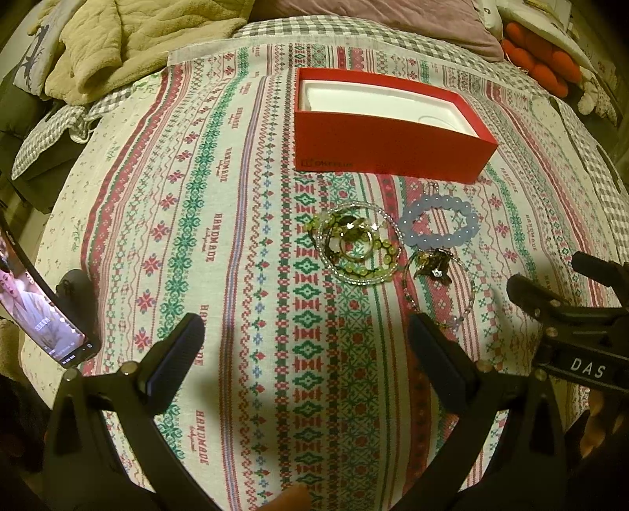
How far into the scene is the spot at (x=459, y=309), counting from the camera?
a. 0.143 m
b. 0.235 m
a. 0.143 m
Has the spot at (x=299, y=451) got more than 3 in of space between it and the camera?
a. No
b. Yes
b. Yes
